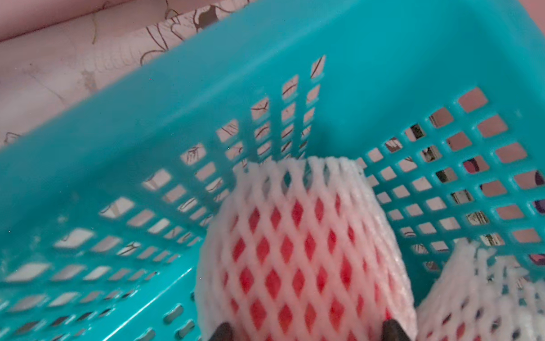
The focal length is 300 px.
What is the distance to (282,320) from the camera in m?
0.083

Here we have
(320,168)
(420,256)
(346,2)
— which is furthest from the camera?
(420,256)

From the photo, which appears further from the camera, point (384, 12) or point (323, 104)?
point (323, 104)

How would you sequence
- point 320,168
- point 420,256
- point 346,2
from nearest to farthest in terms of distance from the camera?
point 346,2 < point 320,168 < point 420,256

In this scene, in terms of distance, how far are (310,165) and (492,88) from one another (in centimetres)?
6.1

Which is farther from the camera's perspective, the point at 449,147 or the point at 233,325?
the point at 449,147

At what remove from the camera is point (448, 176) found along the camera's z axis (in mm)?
123

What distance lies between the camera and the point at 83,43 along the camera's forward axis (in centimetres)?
17.5

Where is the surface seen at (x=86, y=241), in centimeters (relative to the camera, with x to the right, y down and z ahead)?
(-4.4, 1.6, 7.9)

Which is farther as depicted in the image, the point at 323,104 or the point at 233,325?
the point at 323,104

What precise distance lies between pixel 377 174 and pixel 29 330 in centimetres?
14.0

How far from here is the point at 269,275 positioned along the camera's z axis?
0.286 ft

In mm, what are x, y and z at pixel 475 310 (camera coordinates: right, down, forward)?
(76, 49, 106)

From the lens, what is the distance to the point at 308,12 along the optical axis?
0.229 ft

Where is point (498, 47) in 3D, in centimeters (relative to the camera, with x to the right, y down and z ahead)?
(6.5, -3.3, 7.9)

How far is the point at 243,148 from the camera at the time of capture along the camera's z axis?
0.097 metres

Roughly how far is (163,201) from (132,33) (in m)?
0.125

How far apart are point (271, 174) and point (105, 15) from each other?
0.152 m

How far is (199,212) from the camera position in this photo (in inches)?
4.58

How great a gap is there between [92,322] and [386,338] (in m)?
0.116

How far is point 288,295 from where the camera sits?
0.277ft

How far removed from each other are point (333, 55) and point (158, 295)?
127mm

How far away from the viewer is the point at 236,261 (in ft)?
0.300
